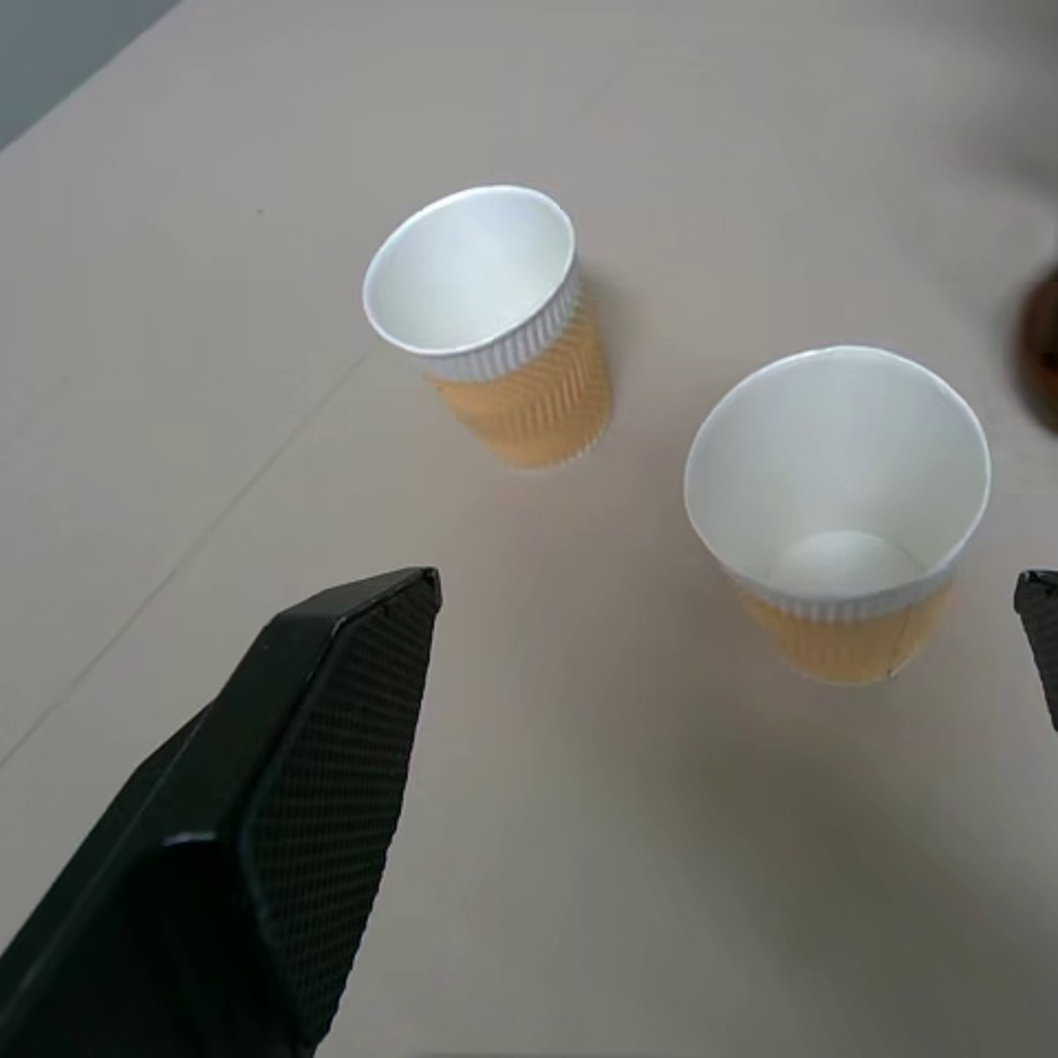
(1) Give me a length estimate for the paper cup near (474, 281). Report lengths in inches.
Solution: 3.9 inches
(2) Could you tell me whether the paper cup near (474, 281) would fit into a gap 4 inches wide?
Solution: yep
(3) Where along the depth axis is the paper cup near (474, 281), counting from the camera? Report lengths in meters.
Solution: 0.310 meters
